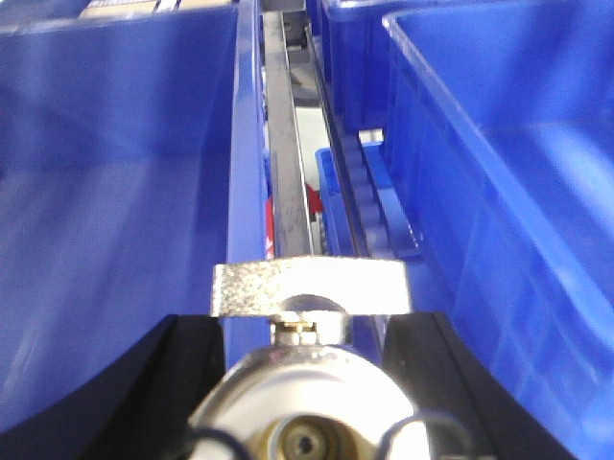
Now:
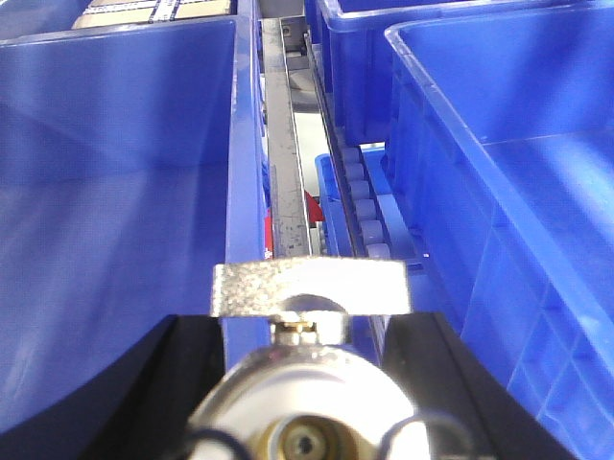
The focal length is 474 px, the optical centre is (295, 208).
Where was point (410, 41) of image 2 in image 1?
[406, 28]
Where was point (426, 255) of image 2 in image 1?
[422, 236]
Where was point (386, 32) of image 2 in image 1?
[383, 19]
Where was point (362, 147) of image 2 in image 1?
[361, 137]
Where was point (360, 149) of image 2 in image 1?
[359, 139]
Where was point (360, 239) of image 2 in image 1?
[358, 221]
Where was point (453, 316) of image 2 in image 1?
[447, 292]
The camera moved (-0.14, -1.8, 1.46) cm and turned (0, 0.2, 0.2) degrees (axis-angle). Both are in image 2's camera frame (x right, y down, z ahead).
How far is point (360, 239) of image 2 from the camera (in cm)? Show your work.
In image 1: (358, 221)
Lens distortion: small
With the camera's turn undone = (358, 221) rotated by (0, -0.2, -0.2) degrees = (356, 221)
Parallax in y = 221 - 239 = -18 px
Pixels from centre = 221 - 208 = 13 px
Depth = (focal length * move down - pixels from centre * move ahead) / parallax = (474 * (-1.8) - 13 * 1.46) / (-18) = (-853.2 - 18.98) / (-18) = -872.18 / (-18) = 48.5 cm
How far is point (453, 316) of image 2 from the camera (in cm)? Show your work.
In image 1: (447, 292)
Lens distortion: small
With the camera's turn undone = (447, 292) rotated by (0, -0.2, -0.2) degrees = (445, 291)
Parallax in y = 291 - 316 = -25 px
Pixels from centre = 291 - 208 = 83 px
Depth = (focal length * move down - pixels from centre * move ahead) / parallax = (474 * (-1.8) - 83 * 1.46) / (-25) = (-853.2 - 121.18) / (-25) = -974.38 / (-25) = 39.0 cm
